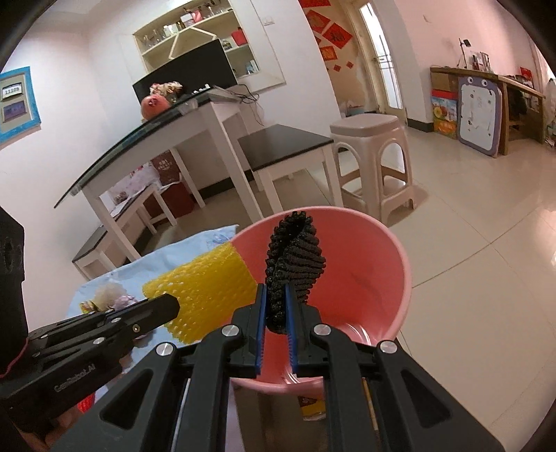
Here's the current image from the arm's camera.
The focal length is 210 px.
### Give a pixel on a dark screen, and its distance along the optical axis in mm. If it isn't there, say "null".
column 187, row 74, 1075 millimetres

